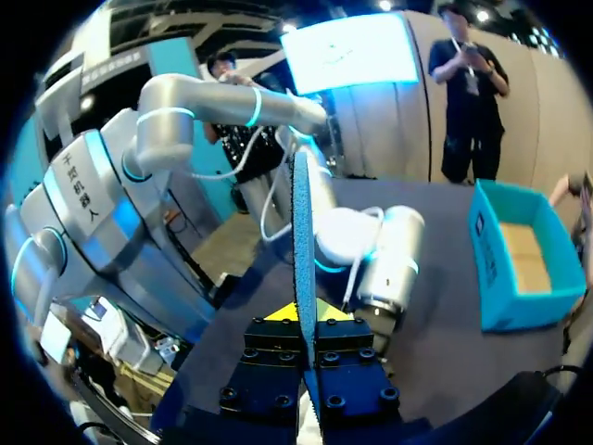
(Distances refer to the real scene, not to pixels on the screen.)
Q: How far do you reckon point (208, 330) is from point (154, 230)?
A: 0.392 metres
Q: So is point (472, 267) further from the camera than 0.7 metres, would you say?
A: no
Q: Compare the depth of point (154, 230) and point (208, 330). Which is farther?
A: point (154, 230)
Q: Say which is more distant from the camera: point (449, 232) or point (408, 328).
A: point (449, 232)
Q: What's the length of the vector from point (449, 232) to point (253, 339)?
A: 0.593 metres
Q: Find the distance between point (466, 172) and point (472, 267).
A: 1.080 metres
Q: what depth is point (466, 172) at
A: 1.019 metres
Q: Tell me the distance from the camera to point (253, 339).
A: 0.074 metres
